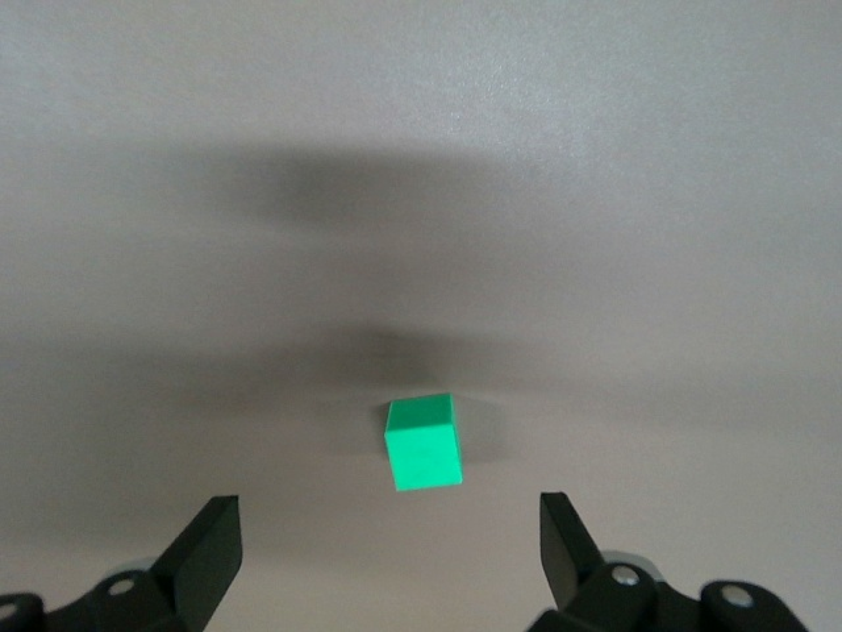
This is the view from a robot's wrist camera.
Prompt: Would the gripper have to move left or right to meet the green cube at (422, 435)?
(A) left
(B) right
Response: B

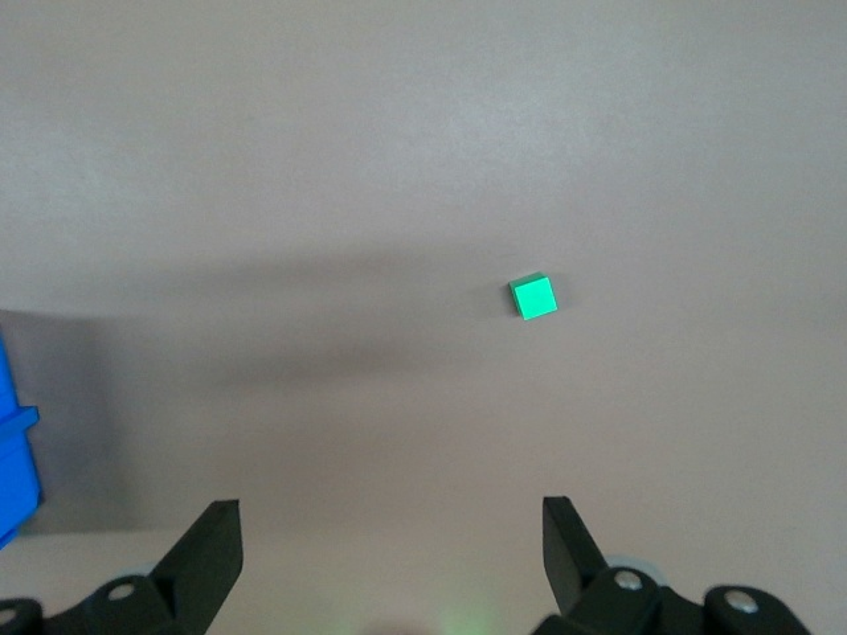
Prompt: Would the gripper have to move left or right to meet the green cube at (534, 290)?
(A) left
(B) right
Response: B

